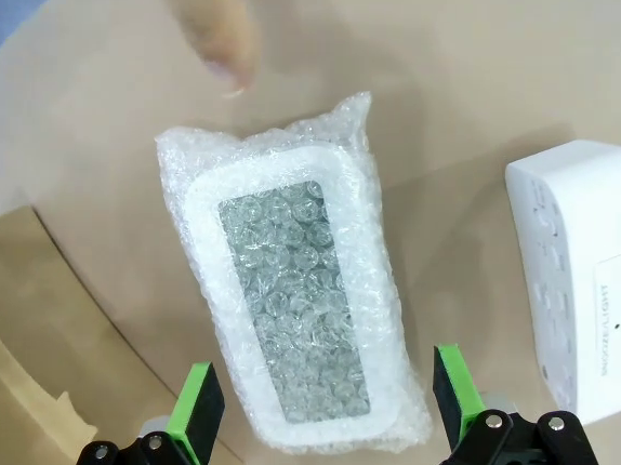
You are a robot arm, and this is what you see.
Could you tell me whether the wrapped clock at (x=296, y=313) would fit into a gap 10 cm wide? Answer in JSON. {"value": true}
